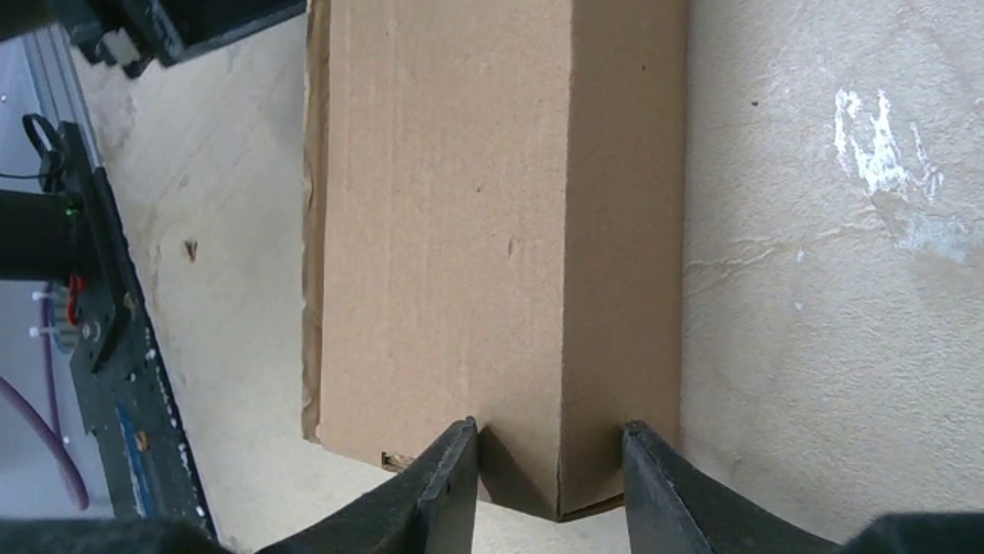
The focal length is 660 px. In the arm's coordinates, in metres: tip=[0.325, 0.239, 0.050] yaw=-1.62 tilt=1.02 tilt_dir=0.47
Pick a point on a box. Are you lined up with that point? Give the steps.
Box: at (493, 227)
Going straight down, the gripper lands at: (552, 418)
Error right in the picture: about -0.009 m
Error up in the picture: about 0.043 m
Picture right, in the arm's axes = (cos(yaw), sin(yaw)) = (cos(-1.62), sin(-1.62)) = (-0.049, -0.999)
Picture up, in the arm's axes = (-sin(yaw), cos(yaw)) = (0.999, -0.049)
Move = error right * picture right + error up * picture up = -0.009 * (-0.049, -0.999) + 0.043 * (0.999, -0.049) = (0.043, 0.007) m
Target = tip + move = (0.325, 0.239) + (0.043, 0.007) = (0.368, 0.246) m
Distance to move = sqrt(0.043^2 + 0.007^2) = 0.044 m
Lined up (within 0.02 m)? 0.044 >= 0.02, so no
